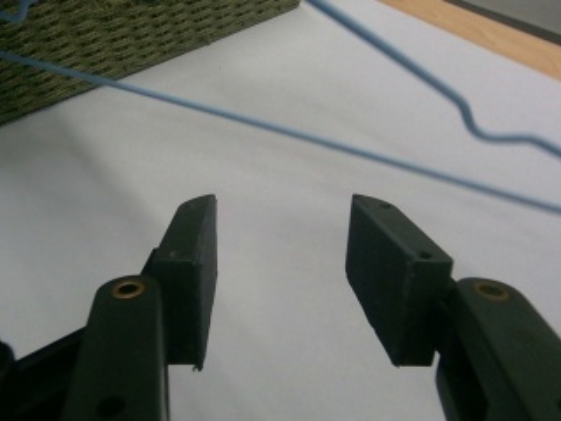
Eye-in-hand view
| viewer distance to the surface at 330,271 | 26 centimeters |
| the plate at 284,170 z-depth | Not in this picture |
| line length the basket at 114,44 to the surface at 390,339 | 39 centimeters |
